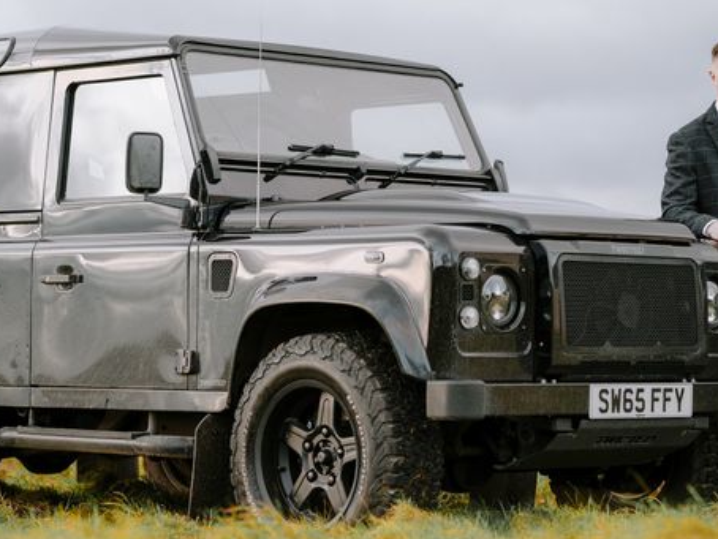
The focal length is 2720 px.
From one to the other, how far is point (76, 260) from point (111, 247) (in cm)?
27

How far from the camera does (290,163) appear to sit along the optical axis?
11467mm

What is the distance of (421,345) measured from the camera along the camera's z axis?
9382 millimetres

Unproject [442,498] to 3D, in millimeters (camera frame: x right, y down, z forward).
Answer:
(372, 1028, 12193)

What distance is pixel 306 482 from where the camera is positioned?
10.0m

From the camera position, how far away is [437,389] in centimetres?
921

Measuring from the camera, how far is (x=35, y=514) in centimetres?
1172

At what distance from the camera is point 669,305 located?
10.4m

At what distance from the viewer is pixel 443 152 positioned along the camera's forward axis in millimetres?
12613

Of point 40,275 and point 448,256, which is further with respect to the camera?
point 40,275

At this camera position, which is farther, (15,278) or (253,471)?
(15,278)

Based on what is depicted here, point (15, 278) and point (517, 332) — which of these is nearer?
point (517, 332)

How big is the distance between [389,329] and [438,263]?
29 centimetres

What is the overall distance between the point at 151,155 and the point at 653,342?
2.14 meters

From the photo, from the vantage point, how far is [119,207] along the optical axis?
11.5 m

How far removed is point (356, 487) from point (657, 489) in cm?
232

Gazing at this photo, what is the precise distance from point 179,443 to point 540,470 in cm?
143

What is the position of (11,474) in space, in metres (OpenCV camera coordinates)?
(-1.89, 1.12, 14.89)

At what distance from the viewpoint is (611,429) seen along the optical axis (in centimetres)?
994

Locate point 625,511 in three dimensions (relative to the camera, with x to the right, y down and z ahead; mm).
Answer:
(938, 852, 9565)

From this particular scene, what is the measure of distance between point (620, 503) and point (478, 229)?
1.97 meters
